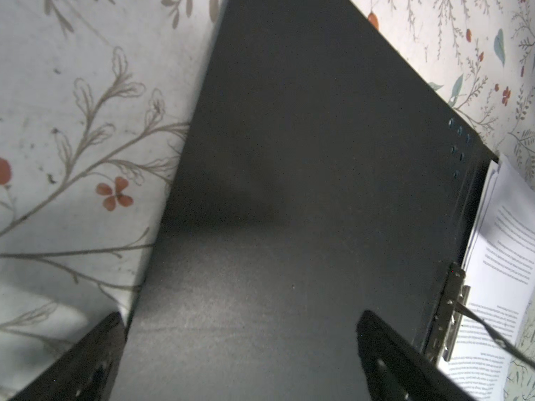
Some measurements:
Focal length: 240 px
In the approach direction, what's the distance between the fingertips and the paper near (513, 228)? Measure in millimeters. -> 168 millimeters
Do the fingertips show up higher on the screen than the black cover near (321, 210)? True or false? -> false
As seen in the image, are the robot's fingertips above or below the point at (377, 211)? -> below
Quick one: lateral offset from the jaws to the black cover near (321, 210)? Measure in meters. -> right 0.048 meters
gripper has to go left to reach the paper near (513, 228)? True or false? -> false
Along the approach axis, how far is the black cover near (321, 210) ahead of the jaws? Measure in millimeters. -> 54 millimeters
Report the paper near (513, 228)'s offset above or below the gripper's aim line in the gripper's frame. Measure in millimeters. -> down 78 millimeters
